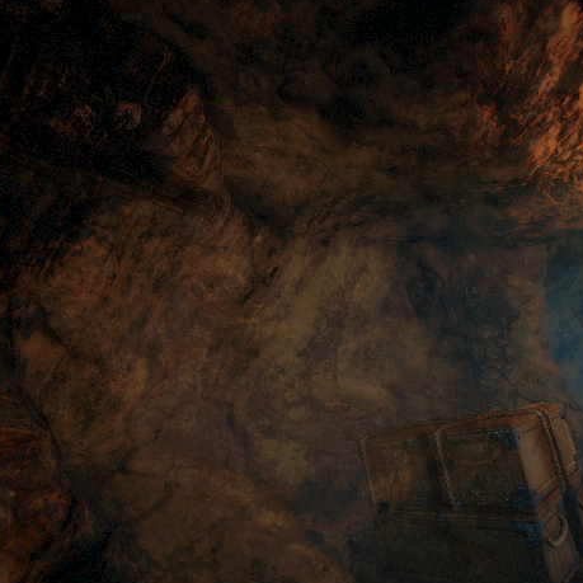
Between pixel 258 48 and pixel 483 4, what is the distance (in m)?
1.78

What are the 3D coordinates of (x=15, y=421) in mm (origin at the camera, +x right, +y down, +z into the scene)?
(-1742, 824, 2533)

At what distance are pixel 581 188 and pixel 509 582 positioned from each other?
5287mm

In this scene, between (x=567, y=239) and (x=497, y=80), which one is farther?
(x=567, y=239)

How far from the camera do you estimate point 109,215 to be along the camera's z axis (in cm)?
389

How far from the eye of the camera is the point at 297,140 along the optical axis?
4657 mm

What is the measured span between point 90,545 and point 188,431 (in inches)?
120

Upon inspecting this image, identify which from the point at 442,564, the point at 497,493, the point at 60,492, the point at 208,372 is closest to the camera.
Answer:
the point at 60,492

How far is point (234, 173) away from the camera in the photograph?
5.09 meters

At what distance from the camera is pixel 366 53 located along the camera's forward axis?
143 inches

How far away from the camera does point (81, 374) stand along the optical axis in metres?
4.55

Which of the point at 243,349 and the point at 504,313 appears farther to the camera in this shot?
the point at 504,313

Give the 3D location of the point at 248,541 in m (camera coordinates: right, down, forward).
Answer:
(-0.49, 2.85, 4.44)

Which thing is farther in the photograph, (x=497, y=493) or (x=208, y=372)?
(x=208, y=372)

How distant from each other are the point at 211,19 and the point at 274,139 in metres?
1.54

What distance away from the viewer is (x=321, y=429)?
7.88 m

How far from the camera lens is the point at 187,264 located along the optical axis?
213 inches

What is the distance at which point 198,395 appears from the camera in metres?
6.19

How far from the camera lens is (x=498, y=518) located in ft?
13.5

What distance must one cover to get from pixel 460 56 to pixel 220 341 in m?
4.70

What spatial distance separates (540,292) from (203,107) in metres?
8.61

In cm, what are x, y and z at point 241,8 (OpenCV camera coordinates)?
(-36, -207, 314)

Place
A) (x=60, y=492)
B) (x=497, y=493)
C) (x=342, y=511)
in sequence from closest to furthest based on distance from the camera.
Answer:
(x=60, y=492) < (x=497, y=493) < (x=342, y=511)
